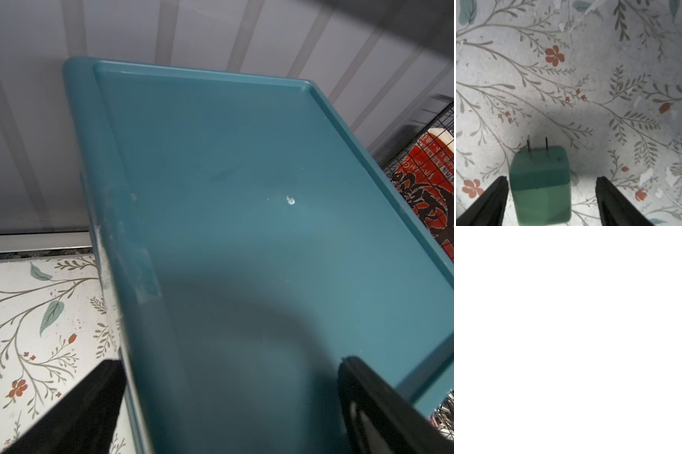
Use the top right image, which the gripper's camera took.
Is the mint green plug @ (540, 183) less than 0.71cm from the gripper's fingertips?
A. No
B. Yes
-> A. No
